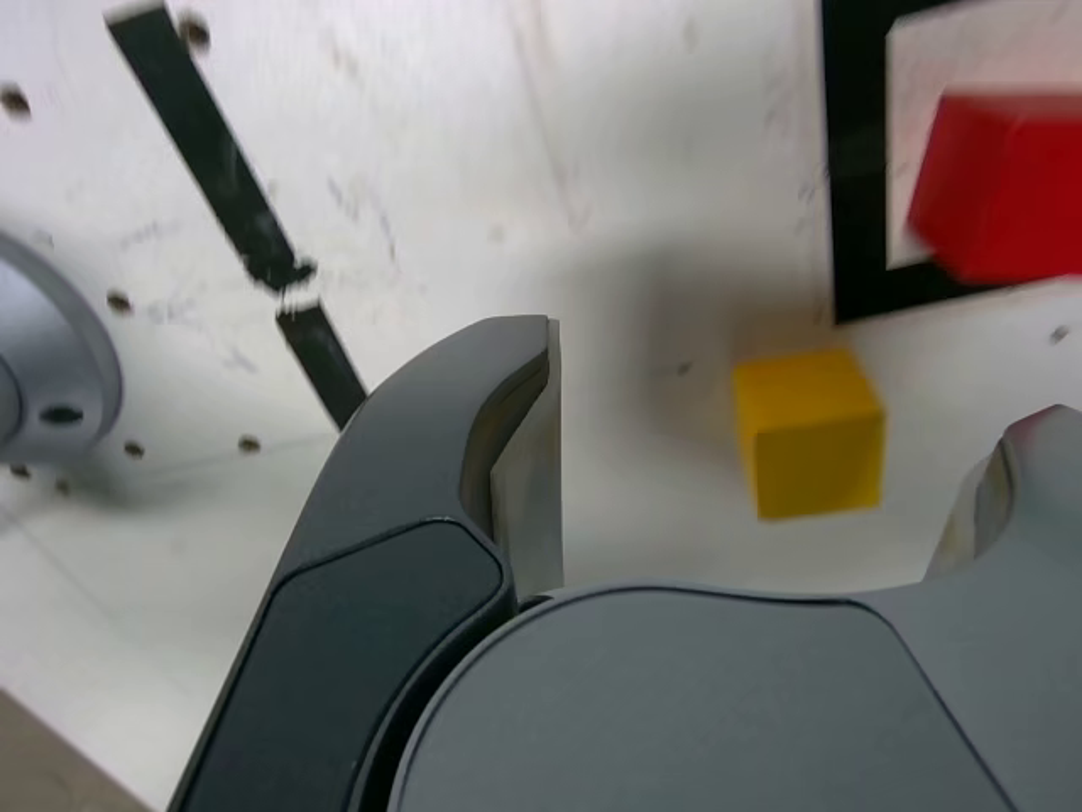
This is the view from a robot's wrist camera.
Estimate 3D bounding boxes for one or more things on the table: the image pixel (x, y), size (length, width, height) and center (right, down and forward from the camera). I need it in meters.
yellow cube: [812, 425]; [0.042, 0.040, 0.039]; [0.088, 0.008, 0.225] m

